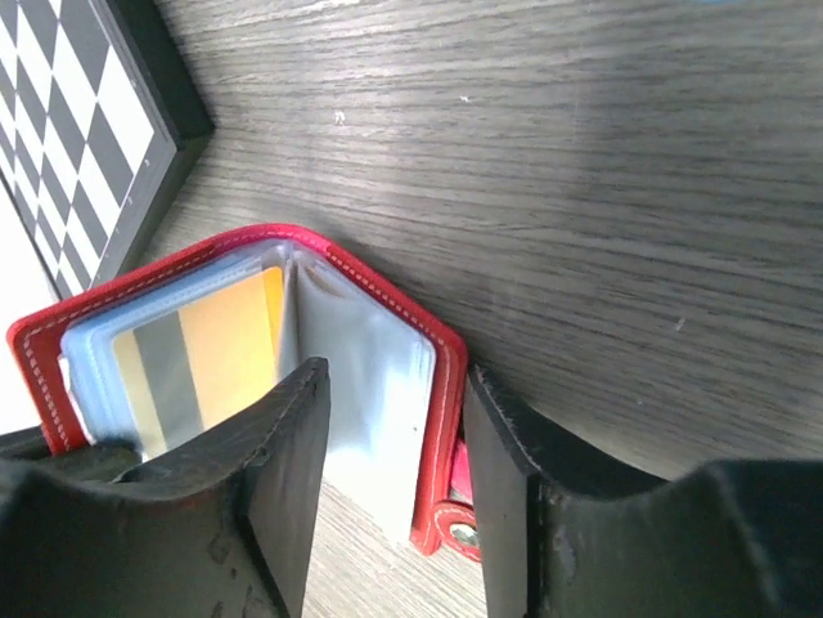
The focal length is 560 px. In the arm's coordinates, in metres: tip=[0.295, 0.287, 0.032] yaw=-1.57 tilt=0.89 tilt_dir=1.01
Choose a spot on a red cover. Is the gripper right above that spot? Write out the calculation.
Red cover: at (34, 335)
Going straight down, the gripper lands at: (402, 369)
Offset right in the picture ≈ -0.052 m
Offset up in the picture ≈ 0.017 m
Picture right, in the arm's axes = (cos(yaw), sin(yaw)) = (cos(-1.57), sin(-1.57)) = (0.001, -1.000)
Picture up, in the arm's axes = (-sin(yaw), cos(yaw)) = (1.000, 0.001)
Move = offset right × picture right + offset up × picture up = -0.052 × (0.001, -1.000) + 0.017 × (1.000, 0.001) = (0.017, 0.052) m
New position = tip + move = (0.295, 0.287) + (0.017, 0.052) = (0.312, 0.339) m
Distance to move = √(0.017² + 0.052²) = 0.055 m
Lined up (within 0.02 m)? 0.055 ≥ 0.02, so no
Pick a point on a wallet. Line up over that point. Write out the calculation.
Wallet: at (178, 340)
Going straight down, the gripper lands at: (402, 369)
Offset right in the picture ≈ -0.047 m
Offset up in the picture ≈ 0.006 m
Picture right, in the arm's axes = (cos(yaw), sin(yaw)) = (cos(-1.57), sin(-1.57)) = (0.001, -1.000)
Picture up, in the arm's axes = (-sin(yaw), cos(yaw)) = (1.000, 0.001)
Move = offset right × picture right + offset up × picture up = -0.047 × (0.001, -1.000) + 0.006 × (1.000, 0.001) = (0.006, 0.047) m
New position = tip + move = (0.295, 0.287) + (0.006, 0.047) = (0.301, 0.334) m
Distance to move = √(0.006² + 0.047²) = 0.047 m
Lined up before moving (within 0.02 m)? 0.047 ≥ 0.02, so no
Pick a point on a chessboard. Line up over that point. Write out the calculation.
Chessboard: at (95, 128)
Going straight down, the gripper lands at: (402, 369)
Offset right in the picture ≈ -0.182 m
Offset up in the picture ≈ 0.046 m
Picture right, in the arm's axes = (cos(yaw), sin(yaw)) = (cos(-1.57), sin(-1.57)) = (0.001, -1.000)
Picture up, in the arm's axes = (-sin(yaw), cos(yaw)) = (1.000, 0.001)
Move = offset right × picture right + offset up × picture up = -0.182 × (0.001, -1.000) + 0.046 × (1.000, 0.001) = (0.046, 0.182) m
New position = tip + move = (0.295, 0.287) + (0.046, 0.182) = (0.341, 0.469) m
Distance to move = √(0.046² + 0.182²) = 0.188 m
Lined up before moving (within 0.02 m)? 0.188 ≥ 0.02, so no
